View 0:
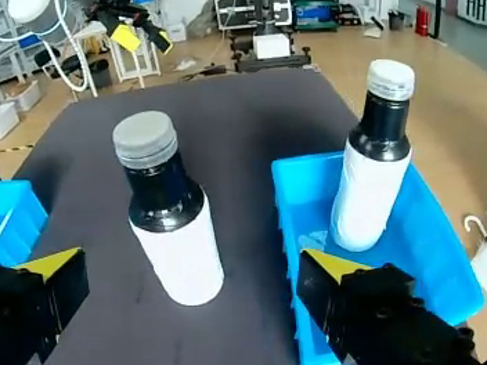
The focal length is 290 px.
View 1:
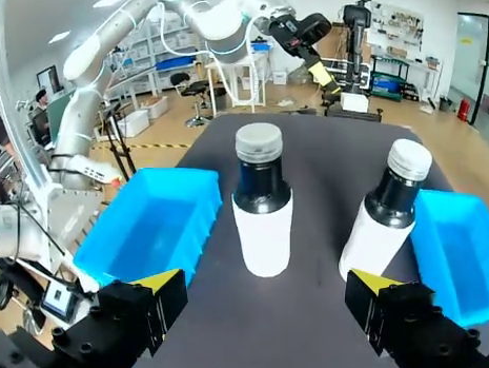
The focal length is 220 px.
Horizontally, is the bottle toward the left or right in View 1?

right

